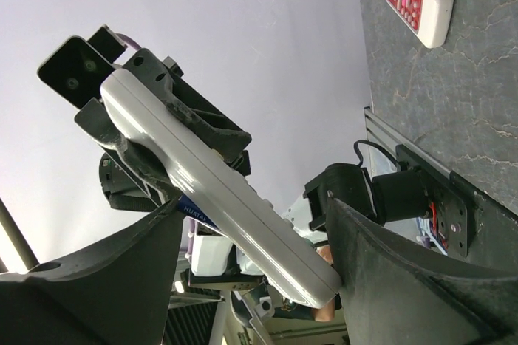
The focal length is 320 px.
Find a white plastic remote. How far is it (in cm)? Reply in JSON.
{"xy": [303, 276], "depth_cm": 11.5}
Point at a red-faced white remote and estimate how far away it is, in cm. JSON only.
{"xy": [423, 7], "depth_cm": 30.4}
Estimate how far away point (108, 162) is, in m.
0.294
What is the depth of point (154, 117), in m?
0.129
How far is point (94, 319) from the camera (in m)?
0.067
